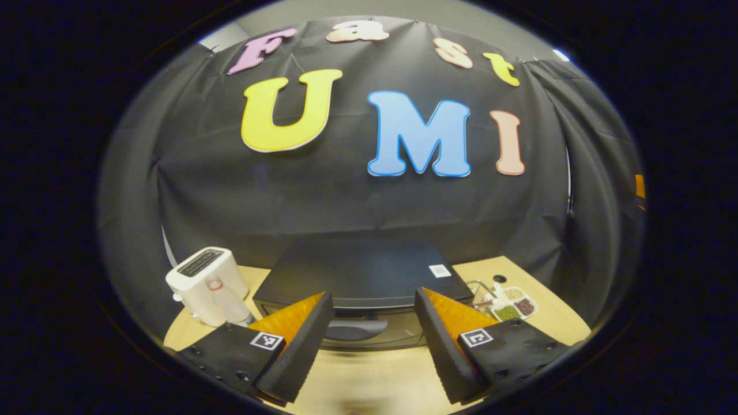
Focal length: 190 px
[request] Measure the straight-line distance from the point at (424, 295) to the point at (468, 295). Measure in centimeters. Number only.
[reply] 15.3
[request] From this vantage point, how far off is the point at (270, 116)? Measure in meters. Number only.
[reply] 0.430
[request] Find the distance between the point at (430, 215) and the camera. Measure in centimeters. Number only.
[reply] 56.7
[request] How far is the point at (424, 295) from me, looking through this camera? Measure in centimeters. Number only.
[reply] 12.5
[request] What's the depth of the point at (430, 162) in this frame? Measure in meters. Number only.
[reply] 0.528
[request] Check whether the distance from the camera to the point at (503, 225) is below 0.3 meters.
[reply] No
